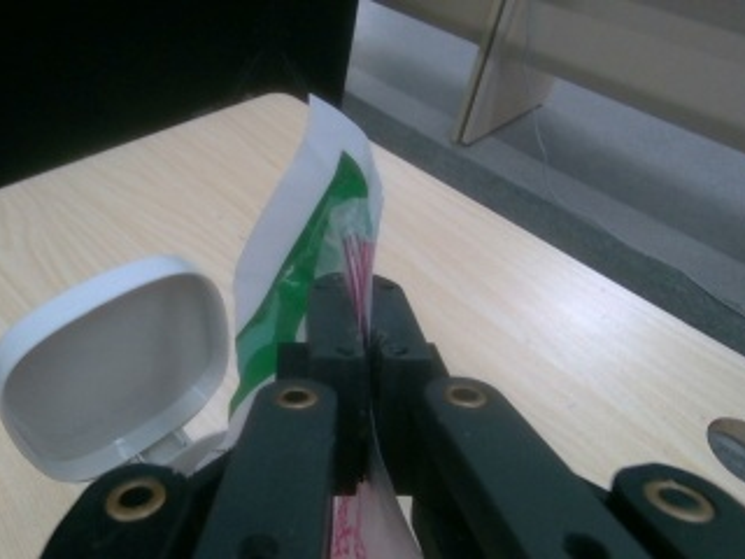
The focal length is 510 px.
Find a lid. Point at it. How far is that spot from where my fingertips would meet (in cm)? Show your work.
Where the fingertips would meet: pixel (342, 309), depth ≈ 11.2 cm
Lid: pixel (112, 364), depth ≈ 16.1 cm
Forward = object depth - fingertip depth = 16.1 - 11.2 = 4.9 cm
Right of the fingertips ≈ -6.9 cm
Down from the fingertips ≈ 2.0 cm
Straight-line distance = √(forward² + right² + down²) = √(4.9² + (-6.9)² + 2.0²) = 8.7 cm
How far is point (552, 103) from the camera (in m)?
2.119
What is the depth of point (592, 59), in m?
1.441
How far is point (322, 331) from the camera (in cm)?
8.8
